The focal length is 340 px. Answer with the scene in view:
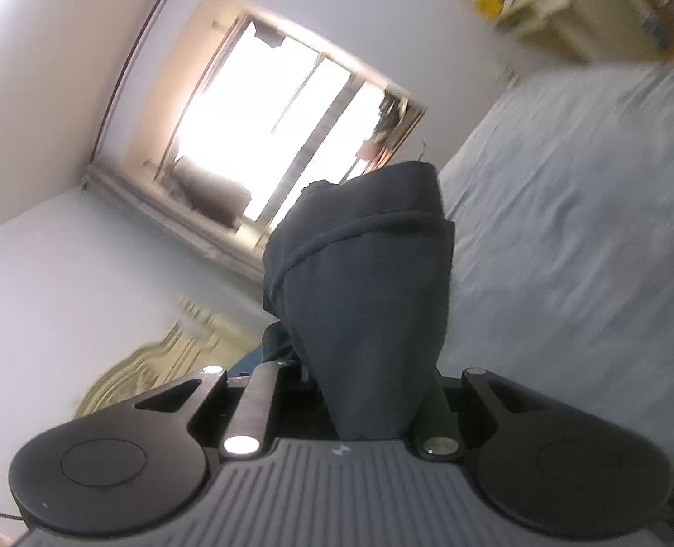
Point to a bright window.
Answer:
(280, 126)

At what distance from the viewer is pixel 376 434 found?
65 mm

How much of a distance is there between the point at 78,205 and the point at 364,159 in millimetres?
2602

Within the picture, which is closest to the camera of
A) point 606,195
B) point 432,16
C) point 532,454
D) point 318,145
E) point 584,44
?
point 532,454

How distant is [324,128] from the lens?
9.103ft

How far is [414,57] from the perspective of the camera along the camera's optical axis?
5.927 feet

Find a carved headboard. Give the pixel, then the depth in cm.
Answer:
(153, 366), 165.7 cm

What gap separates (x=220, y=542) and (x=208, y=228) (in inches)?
116.38

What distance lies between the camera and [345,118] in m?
2.723

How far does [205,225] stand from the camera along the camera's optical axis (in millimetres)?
2757

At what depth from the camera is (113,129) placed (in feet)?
7.575

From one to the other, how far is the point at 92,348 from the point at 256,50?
2648 mm

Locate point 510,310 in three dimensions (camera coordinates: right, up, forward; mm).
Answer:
(332, -69, 584)

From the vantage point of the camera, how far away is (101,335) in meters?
1.713

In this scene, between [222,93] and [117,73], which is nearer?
[117,73]

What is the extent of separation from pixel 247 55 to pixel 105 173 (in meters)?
1.679

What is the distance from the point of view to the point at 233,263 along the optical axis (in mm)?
2685

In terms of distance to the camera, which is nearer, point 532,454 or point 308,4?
point 532,454

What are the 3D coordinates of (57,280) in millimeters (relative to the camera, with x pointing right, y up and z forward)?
(-1934, -39, 1745)
